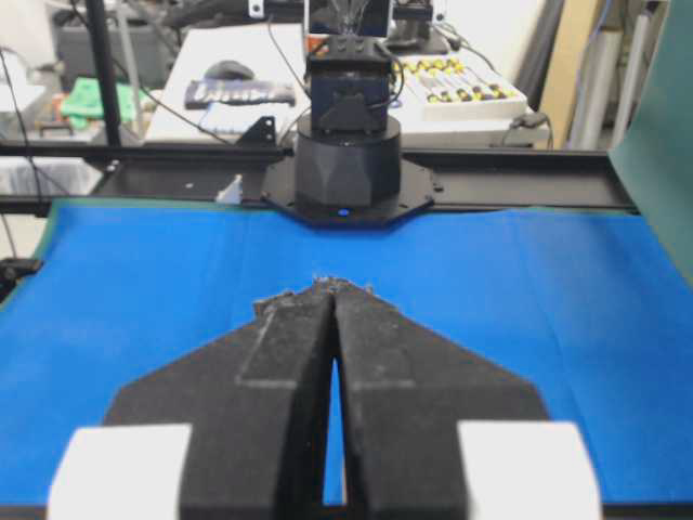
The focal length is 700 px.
[request] Straight-line distance, the spot at (609, 248) to the spot at (551, 108) (cm)? Answer in a sentence.
[reply] As the crow flies, the spot at (609, 248) to the spot at (551, 108) is 213.2 cm.
[request] In the actual world, the spot at (423, 37) is how far from the spot at (190, 88) (cm)? Answer in a sentence.
[reply] The distance from the spot at (423, 37) to the spot at (190, 88) is 56.7 cm.
[request] How far is the spot at (88, 375) from me, looking through this camera (cm)? Answer in a sentence.
[reply] The camera is separated from the spot at (88, 375) by 56.2 cm.
[request] Need to know if the spot at (145, 183) is further from the camera than the spot at (190, 88). Yes or no?
[reply] no
[request] Which is closer to where the photo was taken from, the spot at (609, 248) or the spot at (423, 37)? Answer in a sentence.
[reply] From the camera's viewpoint, the closer of the spot at (609, 248) and the spot at (423, 37) is the spot at (609, 248).
[request] Is the spot at (551, 108) nearer than 500 cm to the camera or not? Yes or no?
[reply] yes
[request] Using depth, how far is the spot at (145, 183) from the spot at (88, 375) (cm)? Answer in a sentence.
[reply] Measured in 3D, the distance from the spot at (145, 183) to the spot at (88, 375) is 36.4 cm.
